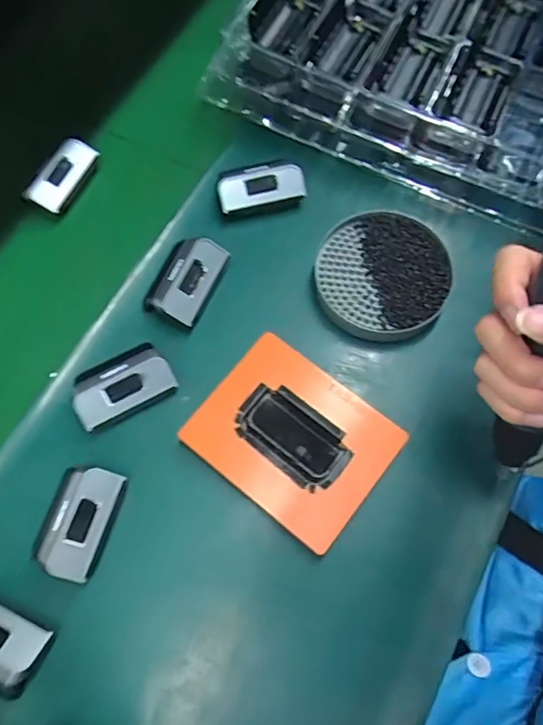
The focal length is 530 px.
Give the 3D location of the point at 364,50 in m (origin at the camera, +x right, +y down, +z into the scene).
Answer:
(0.081, -0.270, 0.456)

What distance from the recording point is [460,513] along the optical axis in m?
0.390

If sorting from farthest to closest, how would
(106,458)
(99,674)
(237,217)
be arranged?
(237,217) → (106,458) → (99,674)

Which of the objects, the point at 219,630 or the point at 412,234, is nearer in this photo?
the point at 219,630

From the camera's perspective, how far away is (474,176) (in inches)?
17.58

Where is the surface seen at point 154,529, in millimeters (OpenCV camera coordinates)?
(-90, 128, 406)

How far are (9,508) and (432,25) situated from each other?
0.538 m

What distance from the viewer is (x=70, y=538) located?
14.47 inches

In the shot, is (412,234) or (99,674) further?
(412,234)

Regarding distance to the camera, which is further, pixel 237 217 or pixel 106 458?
pixel 237 217

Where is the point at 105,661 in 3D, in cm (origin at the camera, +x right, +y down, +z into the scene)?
(-11.5, 20.8, 36.7)

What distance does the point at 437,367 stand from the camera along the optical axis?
427 mm

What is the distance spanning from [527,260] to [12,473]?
1.300 ft

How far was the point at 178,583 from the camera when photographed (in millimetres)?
385

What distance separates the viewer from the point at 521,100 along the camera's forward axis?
450 mm

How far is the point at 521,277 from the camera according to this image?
0.922 feet

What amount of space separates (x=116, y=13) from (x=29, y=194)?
619mm

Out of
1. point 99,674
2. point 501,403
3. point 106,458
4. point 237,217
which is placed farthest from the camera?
point 237,217

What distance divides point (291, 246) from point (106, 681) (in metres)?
0.373

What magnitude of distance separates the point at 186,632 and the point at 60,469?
158 mm

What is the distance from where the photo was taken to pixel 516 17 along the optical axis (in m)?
0.468

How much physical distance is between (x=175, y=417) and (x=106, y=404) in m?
0.055

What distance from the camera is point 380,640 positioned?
36.3 centimetres
